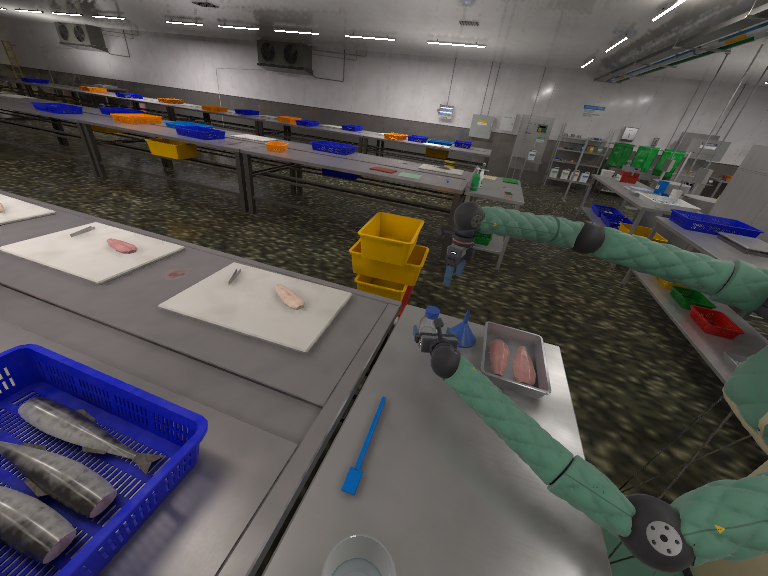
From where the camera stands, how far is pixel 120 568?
537 millimetres

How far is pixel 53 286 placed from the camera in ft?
3.888

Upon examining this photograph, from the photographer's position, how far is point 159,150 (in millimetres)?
4616

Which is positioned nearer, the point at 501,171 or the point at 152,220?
the point at 152,220

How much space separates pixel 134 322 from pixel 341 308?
70.4cm

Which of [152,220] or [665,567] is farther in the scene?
[152,220]

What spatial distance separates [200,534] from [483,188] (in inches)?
147.47

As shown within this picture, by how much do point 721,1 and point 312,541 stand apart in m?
5.499

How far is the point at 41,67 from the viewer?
13444mm

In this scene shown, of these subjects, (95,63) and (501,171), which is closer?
(501,171)

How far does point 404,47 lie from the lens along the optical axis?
25.991 feet

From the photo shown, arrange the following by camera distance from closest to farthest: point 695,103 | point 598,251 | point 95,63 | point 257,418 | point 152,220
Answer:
point 257,418
point 598,251
point 152,220
point 695,103
point 95,63

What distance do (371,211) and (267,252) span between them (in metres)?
2.207

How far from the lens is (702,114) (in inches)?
297.35

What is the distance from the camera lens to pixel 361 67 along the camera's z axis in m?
9.474

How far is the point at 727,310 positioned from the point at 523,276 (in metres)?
1.793

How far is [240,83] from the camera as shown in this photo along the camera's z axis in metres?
10.917

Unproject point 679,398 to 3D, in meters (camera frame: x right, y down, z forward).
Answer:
(2.111, 0.789, 2.237)

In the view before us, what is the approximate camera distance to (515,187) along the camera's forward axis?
12.746ft

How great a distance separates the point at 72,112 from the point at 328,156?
4.534 metres

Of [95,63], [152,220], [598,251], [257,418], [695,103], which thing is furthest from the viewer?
[95,63]

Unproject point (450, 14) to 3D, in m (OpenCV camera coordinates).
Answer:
(0.999, -4.109, 4.704)

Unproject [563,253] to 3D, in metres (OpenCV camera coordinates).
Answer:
(2.577, -0.495, 4.496)
